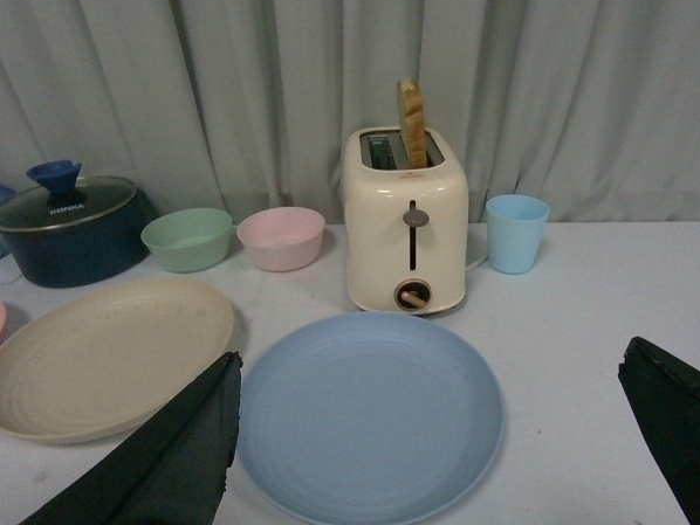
Question: What's the left-right, up-down, front-back correction to get the jaws on the light blue plate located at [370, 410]?
(A) left by 0.013 meters, then down by 0.257 meters, then forward by 0.207 meters (B) left by 0.013 meters, then up by 0.257 meters, then forward by 0.207 meters
Answer: (A) left by 0.013 meters, then down by 0.257 meters, then forward by 0.207 meters

Question: Tool tip moves 0.8 meters along its heading. Still short of the toaster afterwards?
(A) No (B) Yes
Answer: (A) No

